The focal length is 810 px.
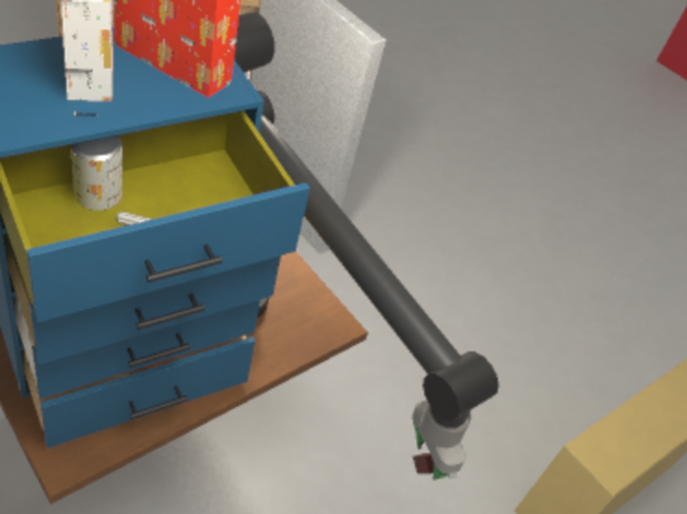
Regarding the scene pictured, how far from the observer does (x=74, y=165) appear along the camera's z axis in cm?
115.6

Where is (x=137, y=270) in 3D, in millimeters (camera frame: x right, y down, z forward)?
(-280, 19, 1085)

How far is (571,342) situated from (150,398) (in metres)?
1.778

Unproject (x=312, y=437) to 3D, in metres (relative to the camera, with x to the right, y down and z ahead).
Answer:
(-0.095, 0.527, 2.397)

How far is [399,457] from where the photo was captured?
241.3 cm

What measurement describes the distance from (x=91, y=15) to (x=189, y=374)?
68.2 centimetres

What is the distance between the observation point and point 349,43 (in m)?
2.338

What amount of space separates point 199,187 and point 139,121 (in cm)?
17.6

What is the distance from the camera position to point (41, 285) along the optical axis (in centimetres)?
101.0

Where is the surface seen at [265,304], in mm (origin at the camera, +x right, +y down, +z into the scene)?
(-165, 99, 1705)

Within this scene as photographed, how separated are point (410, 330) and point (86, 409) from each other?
588 millimetres

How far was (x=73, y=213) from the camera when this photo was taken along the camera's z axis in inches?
47.24

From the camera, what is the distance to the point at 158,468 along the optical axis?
223.0cm

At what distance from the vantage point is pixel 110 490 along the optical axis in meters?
2.158

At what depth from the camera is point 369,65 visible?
7.595 feet

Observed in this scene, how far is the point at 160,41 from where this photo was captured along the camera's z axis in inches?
47.36

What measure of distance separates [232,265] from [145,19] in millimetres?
398

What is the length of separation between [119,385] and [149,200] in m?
0.348
